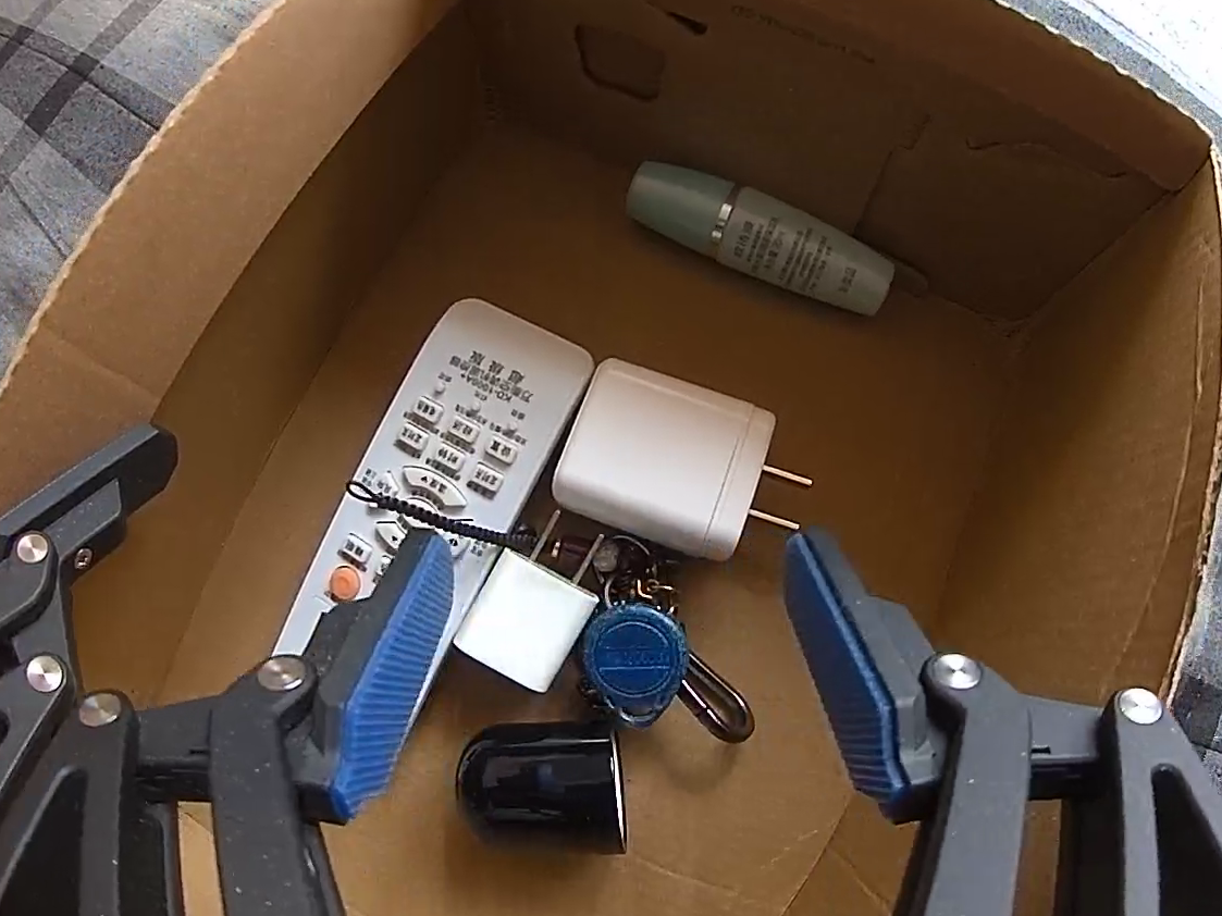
In relation to the open cardboard box at (254,134), is the large white charger at (661,455) right or left in the image?
A) right
B) left
A
From the camera's view, to reach the black cup at (543,770), which way must the green bottle at (761,249) travel horizontally?
A) left
B) right
A
which direction does the white remote at (460,437) need to be dragged to reach the green bottle at (761,249), right or left?
A) right
B) left
A
To bring the small white plug at (525,617) over to the green bottle at (761,249), does the robot need to move it down or up in the image?
A) down
B) up
B
